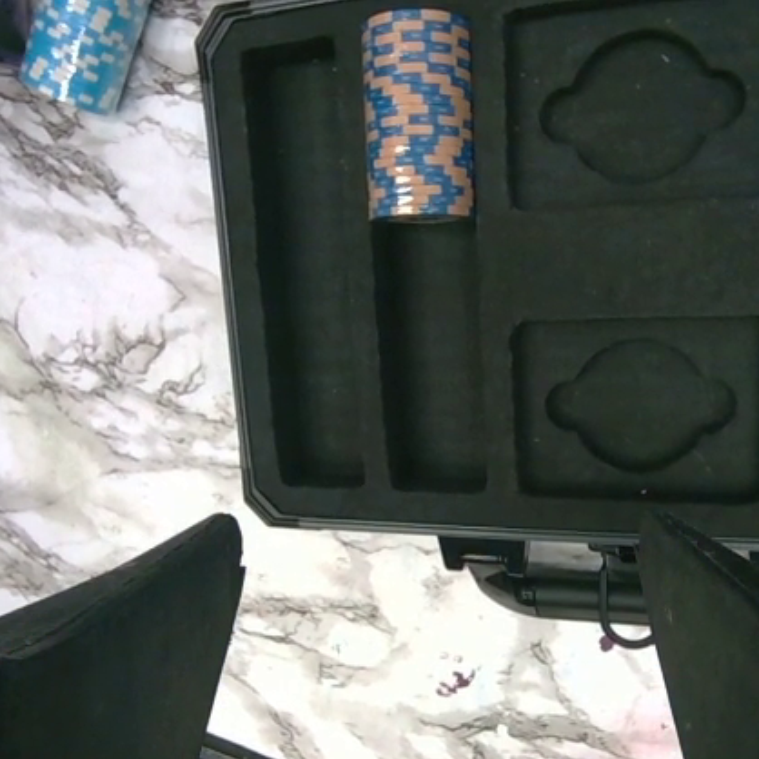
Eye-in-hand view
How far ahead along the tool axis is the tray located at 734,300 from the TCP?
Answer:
110 mm.
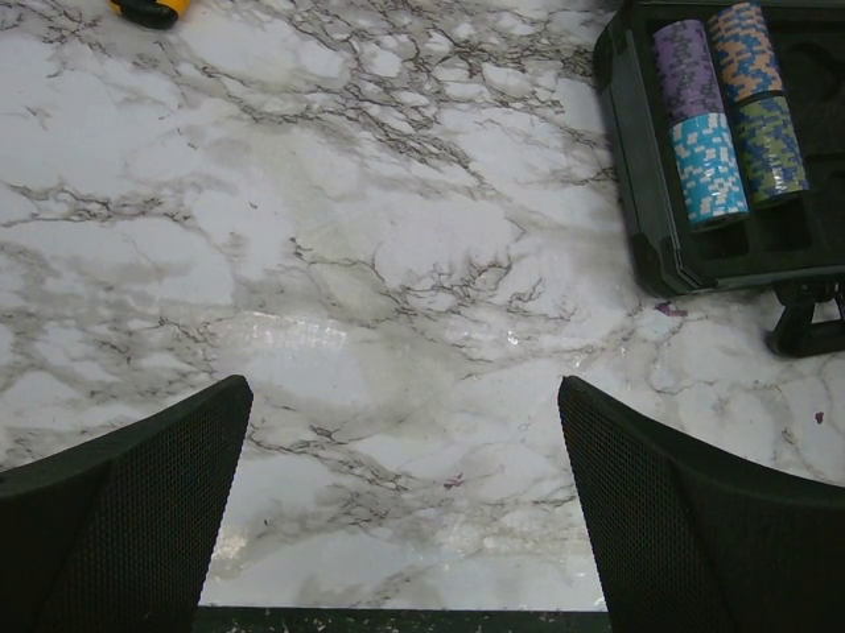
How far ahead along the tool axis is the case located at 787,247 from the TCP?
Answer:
192 mm.
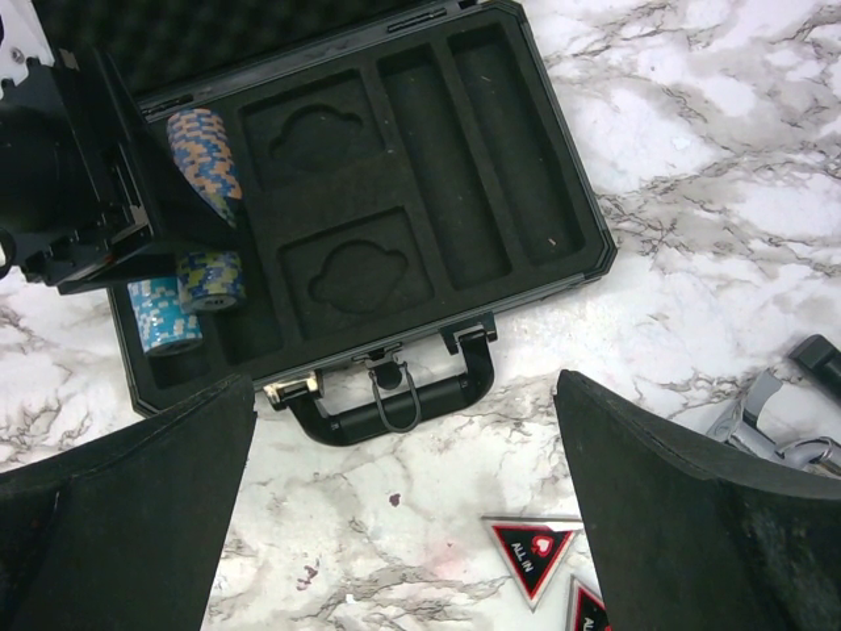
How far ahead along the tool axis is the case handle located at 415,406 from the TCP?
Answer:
100 mm.
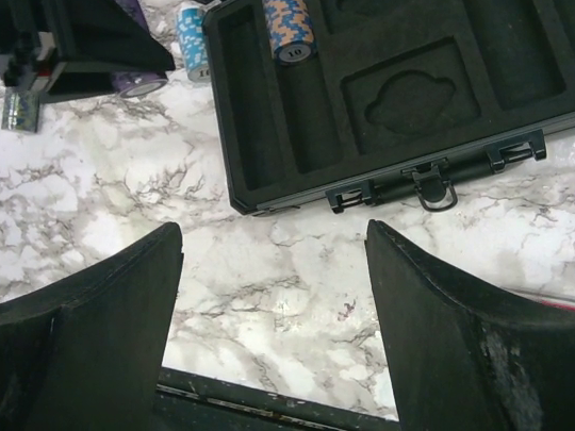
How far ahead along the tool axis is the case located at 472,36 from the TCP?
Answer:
188 mm.
